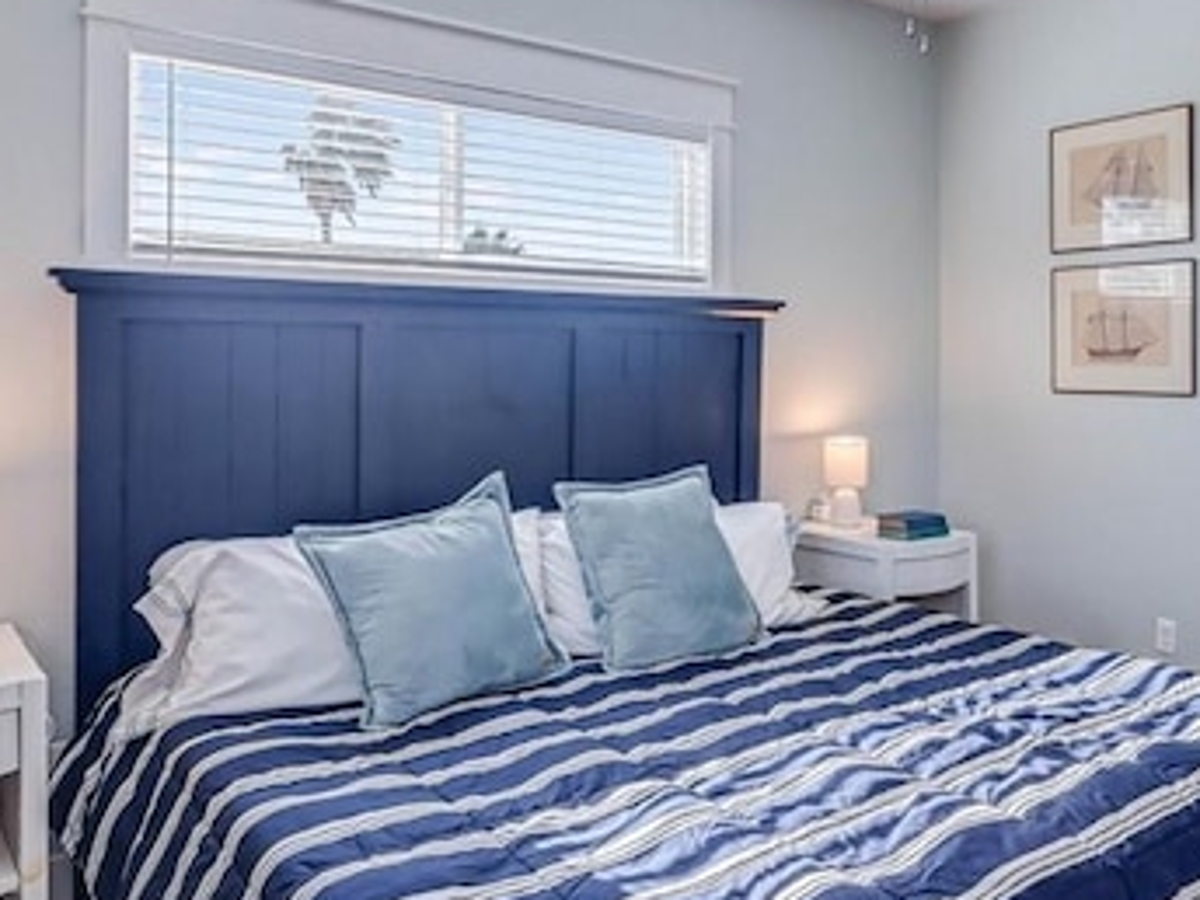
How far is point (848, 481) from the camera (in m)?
4.020
